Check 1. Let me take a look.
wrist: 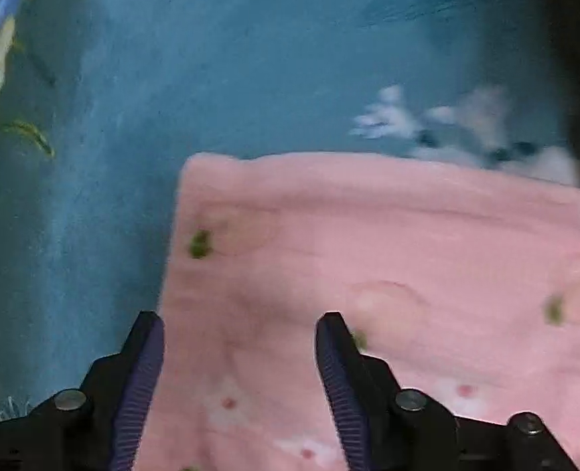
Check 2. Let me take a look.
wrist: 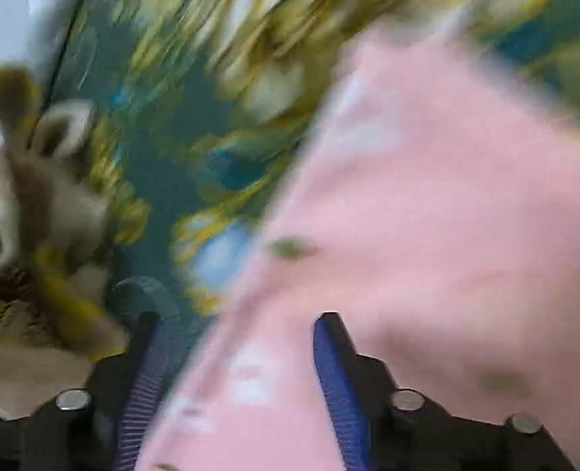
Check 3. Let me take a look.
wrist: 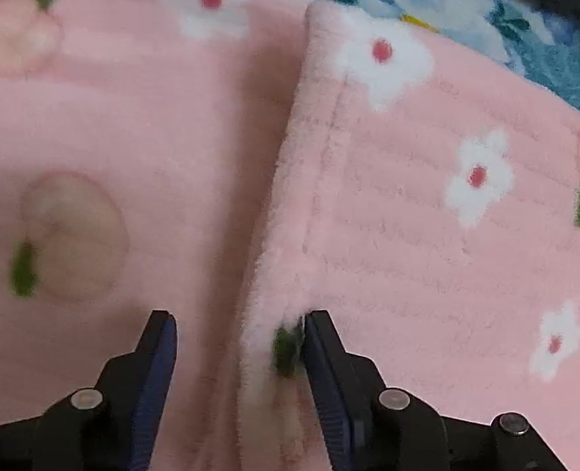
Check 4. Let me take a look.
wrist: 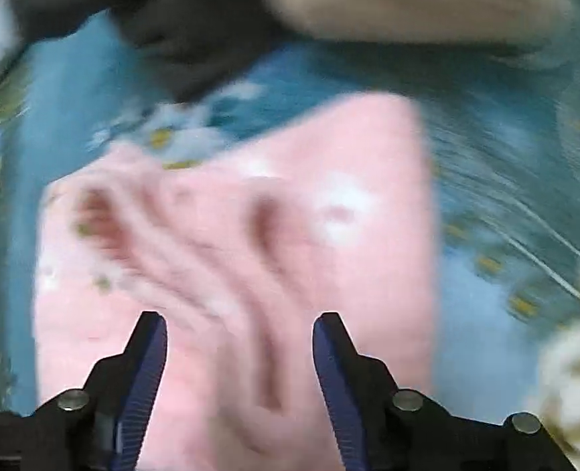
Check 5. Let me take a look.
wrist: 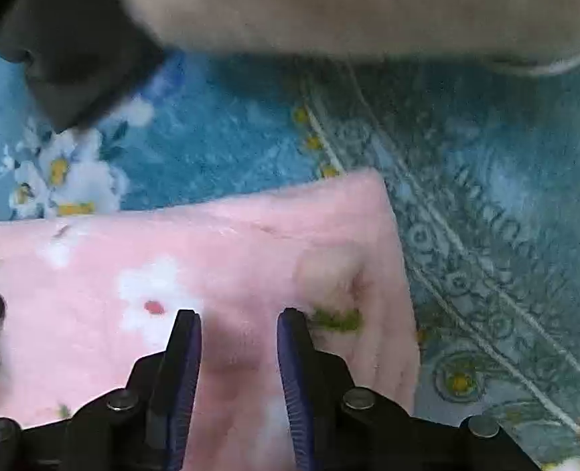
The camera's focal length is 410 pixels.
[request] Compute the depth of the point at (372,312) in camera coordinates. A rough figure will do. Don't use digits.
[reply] Thirteen centimetres
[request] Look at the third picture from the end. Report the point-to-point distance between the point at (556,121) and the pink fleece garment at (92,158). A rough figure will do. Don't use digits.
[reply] Eighteen centimetres
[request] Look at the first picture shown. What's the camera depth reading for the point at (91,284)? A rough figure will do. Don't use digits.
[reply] Twenty-three centimetres
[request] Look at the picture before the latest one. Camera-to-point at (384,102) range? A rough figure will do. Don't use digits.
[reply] Twenty centimetres
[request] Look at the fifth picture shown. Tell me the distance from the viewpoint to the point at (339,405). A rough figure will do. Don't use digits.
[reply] Eight centimetres
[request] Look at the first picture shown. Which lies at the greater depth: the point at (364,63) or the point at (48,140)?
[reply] The point at (48,140)
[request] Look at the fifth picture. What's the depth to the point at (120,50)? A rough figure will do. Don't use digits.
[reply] Nineteen centimetres
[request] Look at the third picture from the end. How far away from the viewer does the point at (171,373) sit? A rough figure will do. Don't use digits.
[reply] Ten centimetres
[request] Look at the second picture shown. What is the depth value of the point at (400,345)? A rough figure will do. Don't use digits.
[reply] Seventeen centimetres
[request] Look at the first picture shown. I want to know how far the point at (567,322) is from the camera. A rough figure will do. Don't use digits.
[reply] Seventeen centimetres
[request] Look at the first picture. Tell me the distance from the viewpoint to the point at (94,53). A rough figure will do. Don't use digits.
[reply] Twenty-one centimetres
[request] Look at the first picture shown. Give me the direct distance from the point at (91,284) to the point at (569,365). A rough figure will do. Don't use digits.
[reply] Twenty-eight centimetres
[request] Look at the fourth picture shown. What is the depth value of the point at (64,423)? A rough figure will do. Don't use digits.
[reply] Seven centimetres
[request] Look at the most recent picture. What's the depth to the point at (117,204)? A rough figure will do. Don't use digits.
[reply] Twenty-two centimetres
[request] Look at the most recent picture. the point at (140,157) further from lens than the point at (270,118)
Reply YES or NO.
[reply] YES
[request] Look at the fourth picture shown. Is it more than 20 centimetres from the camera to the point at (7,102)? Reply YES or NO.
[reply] YES
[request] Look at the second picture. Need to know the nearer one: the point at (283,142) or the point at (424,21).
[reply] The point at (424,21)
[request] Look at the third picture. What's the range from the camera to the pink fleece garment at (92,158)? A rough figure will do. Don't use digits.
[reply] Twelve centimetres
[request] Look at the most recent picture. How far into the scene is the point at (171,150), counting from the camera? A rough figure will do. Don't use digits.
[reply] Twenty centimetres
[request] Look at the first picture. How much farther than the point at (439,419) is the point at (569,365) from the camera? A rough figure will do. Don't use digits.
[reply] Ten centimetres
